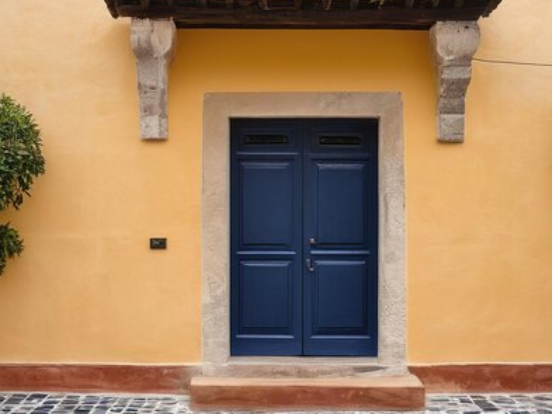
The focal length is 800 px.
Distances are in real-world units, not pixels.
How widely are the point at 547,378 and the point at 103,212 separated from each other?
407 cm

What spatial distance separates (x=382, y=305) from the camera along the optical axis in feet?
22.8

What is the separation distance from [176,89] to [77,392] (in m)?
2.72

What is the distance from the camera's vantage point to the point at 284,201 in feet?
23.3

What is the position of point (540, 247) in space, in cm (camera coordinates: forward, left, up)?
(691, -228, -35)

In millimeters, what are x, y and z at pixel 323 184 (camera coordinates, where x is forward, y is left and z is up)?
(7115, -424, 200)

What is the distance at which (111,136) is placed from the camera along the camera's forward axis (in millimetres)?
6935

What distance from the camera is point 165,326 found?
6.93m

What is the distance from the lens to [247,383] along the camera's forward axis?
6.54 meters

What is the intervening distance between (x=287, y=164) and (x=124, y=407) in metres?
2.47

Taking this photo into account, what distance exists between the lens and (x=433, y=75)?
6.91m

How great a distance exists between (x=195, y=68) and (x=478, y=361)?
11.5ft

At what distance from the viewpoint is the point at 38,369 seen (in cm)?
691

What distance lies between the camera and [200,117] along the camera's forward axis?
6928 millimetres

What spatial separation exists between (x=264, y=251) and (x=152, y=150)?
1327 millimetres

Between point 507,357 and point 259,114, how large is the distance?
3.00 metres

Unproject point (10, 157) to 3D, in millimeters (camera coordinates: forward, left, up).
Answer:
(6222, 2052, 381)

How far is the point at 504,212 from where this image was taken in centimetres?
691
